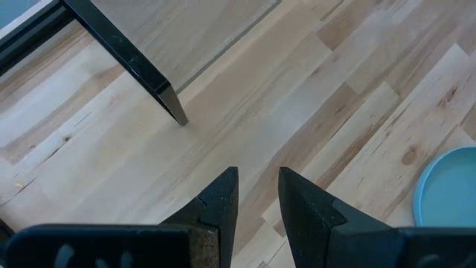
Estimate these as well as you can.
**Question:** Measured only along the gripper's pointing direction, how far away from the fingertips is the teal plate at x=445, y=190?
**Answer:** 22.2 cm

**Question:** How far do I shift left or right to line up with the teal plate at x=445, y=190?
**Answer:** right 30.6 cm

